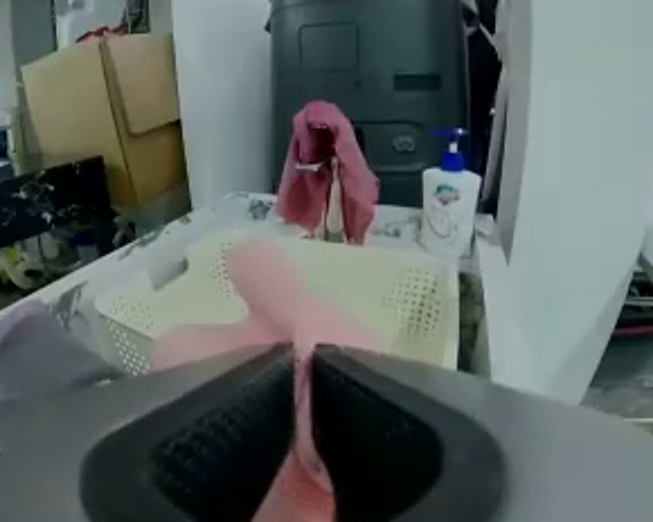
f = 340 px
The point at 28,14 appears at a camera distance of 97.9 cm.
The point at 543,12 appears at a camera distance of 33.1 cm.
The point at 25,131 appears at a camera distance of 88.0 cm.
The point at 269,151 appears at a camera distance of 119.3 cm.
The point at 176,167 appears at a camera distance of 95.2 cm.
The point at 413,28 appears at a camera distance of 67.3 cm.
